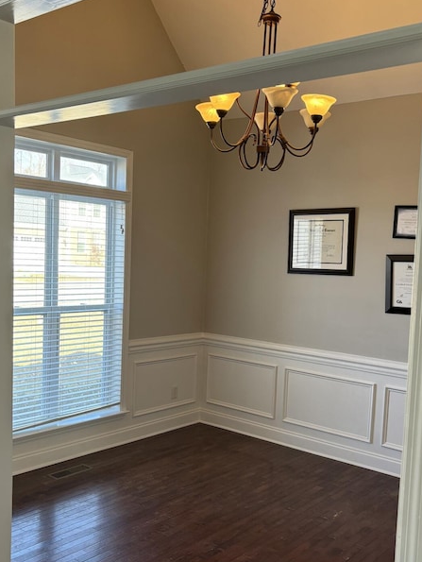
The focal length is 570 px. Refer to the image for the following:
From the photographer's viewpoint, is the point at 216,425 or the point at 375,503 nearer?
the point at 375,503

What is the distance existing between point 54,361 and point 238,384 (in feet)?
5.96

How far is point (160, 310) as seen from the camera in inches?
204

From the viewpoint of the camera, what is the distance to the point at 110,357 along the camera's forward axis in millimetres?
4781

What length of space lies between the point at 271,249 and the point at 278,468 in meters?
1.90

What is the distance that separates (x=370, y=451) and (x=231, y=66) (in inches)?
153

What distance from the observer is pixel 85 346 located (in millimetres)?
4570

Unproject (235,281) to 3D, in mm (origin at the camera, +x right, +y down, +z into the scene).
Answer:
(234, 3, 5421)

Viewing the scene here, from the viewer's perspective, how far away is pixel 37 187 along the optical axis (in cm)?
408

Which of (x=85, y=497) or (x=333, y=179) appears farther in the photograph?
(x=333, y=179)

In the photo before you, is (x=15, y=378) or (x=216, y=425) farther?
(x=216, y=425)

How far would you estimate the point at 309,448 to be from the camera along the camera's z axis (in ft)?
15.9

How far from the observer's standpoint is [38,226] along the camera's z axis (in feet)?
13.7

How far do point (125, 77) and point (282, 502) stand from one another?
3470 mm

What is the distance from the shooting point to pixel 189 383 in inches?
217

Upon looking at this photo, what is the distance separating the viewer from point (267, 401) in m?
5.14

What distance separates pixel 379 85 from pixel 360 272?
1426 millimetres

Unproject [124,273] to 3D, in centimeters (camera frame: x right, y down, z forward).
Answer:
(-72, -6, 480)

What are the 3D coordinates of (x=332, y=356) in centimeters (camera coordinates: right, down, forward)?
(101, 63, 471)

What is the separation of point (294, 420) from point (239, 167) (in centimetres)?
236

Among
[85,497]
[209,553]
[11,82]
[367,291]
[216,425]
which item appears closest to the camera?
[11,82]

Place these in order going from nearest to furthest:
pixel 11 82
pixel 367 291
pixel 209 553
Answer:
pixel 11 82 → pixel 209 553 → pixel 367 291

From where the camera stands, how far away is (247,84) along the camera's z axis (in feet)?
4.48
